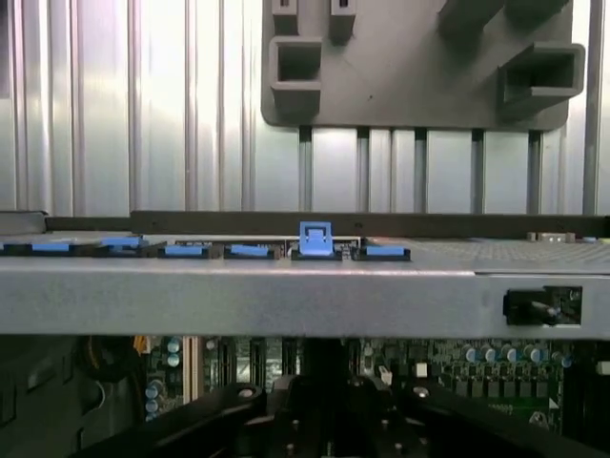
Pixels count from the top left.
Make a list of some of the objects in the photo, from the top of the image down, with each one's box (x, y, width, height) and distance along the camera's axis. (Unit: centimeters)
1. gray plastic fixture: [329, 0, 27, 45], 22.2 cm
2. gray plastic fixture: [269, 36, 53, 83], 22.5 cm
3. gray plastic fixture: [498, 42, 87, 78], 23.2 cm
4. blue plastic clip: [298, 221, 36, 36], 12.6 cm
5. blue plastic clip: [101, 237, 46, 12], 11.5 cm
6. blue plastic clip: [30, 242, 41, 10], 11.4 cm
7. blue plastic clip: [230, 244, 39, 13], 11.4 cm
8. blue plastic clip: [164, 244, 43, 13], 11.3 cm
9. blue plastic clip: [366, 245, 39, 12], 11.3 cm
10. black plastic latch: [503, 289, 58, 37], 9.1 cm
11. green circuit board: [203, 338, 368, 93], 24.2 cm

